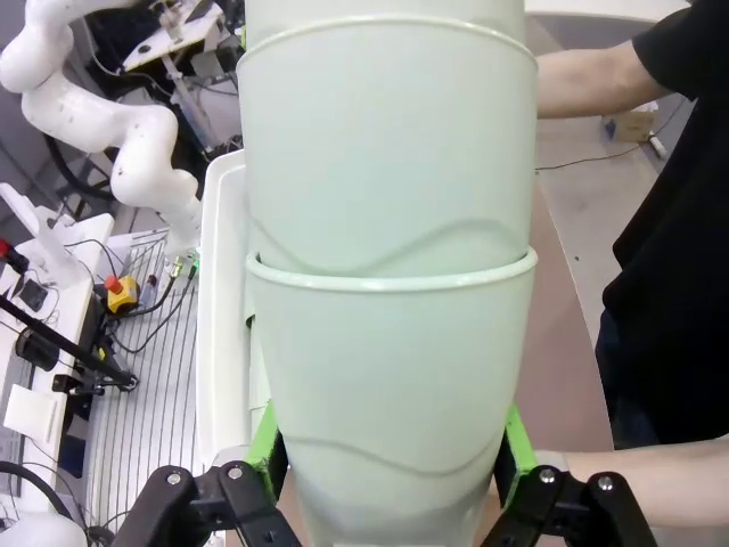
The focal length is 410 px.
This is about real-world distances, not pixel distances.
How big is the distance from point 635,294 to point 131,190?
2.911 ft

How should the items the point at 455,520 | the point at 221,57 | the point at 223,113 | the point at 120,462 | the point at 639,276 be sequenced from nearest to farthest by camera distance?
the point at 455,520
the point at 639,276
the point at 120,462
the point at 221,57
the point at 223,113

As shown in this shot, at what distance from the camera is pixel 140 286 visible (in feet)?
3.29

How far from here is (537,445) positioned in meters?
0.53

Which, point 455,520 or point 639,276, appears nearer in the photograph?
point 455,520

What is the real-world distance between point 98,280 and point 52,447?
50.0cm

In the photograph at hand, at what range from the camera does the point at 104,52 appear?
200.2cm

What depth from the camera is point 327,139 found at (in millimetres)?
61

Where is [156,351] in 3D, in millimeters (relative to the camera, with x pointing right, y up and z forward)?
(-511, -156, 901)

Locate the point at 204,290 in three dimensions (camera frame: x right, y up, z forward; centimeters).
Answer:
(-18.4, -0.2, 44.2)

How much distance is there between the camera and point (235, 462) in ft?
0.31

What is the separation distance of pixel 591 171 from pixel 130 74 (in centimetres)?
267.9

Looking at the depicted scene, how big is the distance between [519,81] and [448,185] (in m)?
0.03

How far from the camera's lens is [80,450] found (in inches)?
30.89

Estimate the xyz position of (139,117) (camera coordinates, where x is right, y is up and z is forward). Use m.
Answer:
(-0.465, 0.350, 0.700)

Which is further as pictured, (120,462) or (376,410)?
(120,462)

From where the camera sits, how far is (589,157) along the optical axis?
194.8 cm

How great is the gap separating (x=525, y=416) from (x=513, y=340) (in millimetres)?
547

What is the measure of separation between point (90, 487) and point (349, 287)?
1.06 meters

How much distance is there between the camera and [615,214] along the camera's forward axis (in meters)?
1.74

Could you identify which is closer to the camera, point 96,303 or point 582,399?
point 582,399

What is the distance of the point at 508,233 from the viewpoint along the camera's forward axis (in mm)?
72

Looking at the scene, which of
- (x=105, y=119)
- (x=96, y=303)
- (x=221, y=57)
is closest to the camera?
(x=105, y=119)
